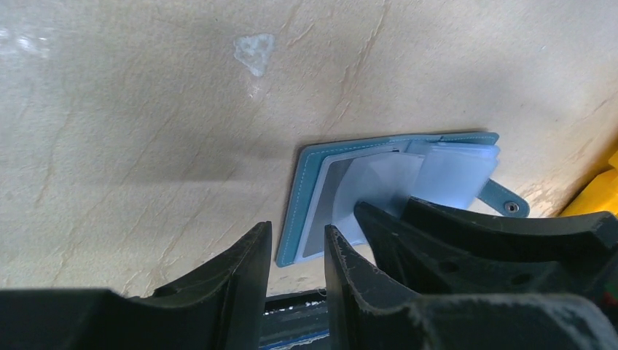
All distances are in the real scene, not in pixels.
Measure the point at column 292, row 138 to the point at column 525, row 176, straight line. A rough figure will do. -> approximately 28cm
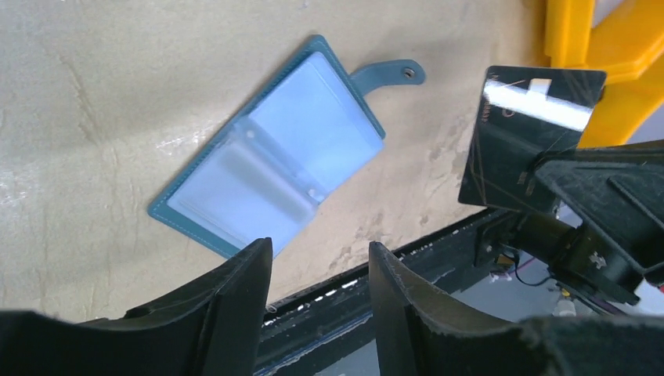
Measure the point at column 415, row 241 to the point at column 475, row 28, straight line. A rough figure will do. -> approximately 23cm
